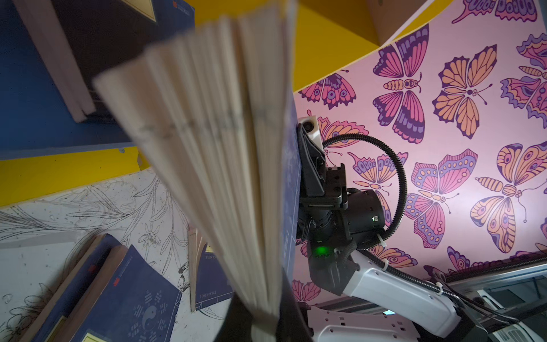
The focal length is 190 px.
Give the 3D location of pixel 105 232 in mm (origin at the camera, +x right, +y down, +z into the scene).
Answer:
(-204, 80, 250)

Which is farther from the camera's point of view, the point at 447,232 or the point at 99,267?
the point at 447,232

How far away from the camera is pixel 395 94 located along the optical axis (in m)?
0.56

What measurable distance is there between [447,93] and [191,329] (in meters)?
0.81

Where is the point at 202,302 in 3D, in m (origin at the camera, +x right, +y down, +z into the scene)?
(-0.110, 0.229, 0.348)

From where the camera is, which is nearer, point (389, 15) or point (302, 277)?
point (389, 15)

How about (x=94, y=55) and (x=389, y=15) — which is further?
(x=389, y=15)

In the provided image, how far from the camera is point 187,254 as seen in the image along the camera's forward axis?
0.36 meters

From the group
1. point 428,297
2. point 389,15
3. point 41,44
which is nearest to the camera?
point 41,44

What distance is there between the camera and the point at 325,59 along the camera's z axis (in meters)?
0.25

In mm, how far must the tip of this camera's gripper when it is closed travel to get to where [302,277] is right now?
695

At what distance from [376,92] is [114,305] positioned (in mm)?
701

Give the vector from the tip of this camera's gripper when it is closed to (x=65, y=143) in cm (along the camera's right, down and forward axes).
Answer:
(-11.6, -6.4, 1.9)

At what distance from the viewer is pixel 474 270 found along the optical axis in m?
0.60

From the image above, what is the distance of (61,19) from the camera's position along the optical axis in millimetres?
110

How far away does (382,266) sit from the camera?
0.31 m

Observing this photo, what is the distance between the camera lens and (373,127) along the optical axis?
0.58 meters

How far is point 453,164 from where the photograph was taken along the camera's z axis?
0.56 metres

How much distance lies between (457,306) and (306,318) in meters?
0.25

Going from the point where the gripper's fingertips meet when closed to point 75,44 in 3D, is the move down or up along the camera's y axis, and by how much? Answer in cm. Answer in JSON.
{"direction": "up", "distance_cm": 11.9}

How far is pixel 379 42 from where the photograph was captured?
0.758ft

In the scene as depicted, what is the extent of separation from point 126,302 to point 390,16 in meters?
0.41

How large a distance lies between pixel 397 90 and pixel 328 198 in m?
0.51

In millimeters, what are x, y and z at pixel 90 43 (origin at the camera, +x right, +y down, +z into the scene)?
(-111, -75, 123)

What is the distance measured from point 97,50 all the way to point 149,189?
255 millimetres

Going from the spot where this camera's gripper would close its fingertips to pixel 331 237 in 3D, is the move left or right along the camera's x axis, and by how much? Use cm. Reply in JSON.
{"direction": "right", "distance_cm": 10.8}

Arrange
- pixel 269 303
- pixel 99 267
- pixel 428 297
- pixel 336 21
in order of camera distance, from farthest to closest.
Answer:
pixel 428 297, pixel 336 21, pixel 99 267, pixel 269 303
